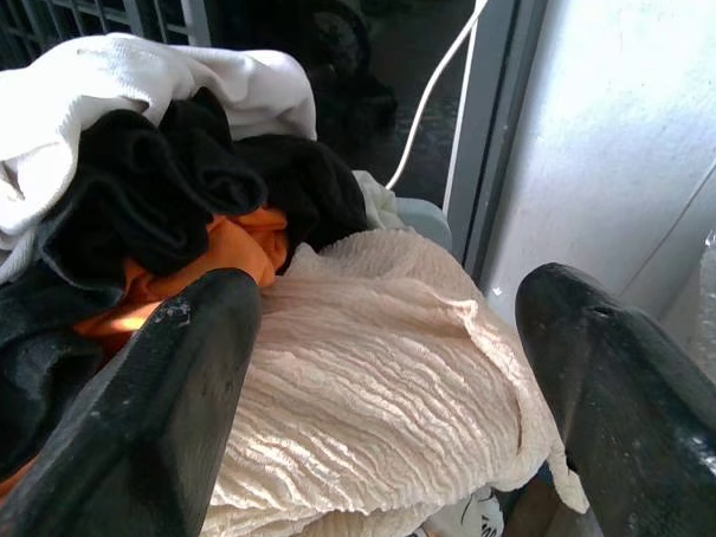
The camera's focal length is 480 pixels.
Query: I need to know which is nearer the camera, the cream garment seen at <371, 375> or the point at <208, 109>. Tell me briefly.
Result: The cream garment seen at <371, 375>, it seems.
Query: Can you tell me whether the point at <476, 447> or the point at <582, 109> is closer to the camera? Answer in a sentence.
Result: Pretty sure it's the point at <476, 447>.
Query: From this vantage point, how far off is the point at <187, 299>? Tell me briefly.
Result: Maybe 79 millimetres.
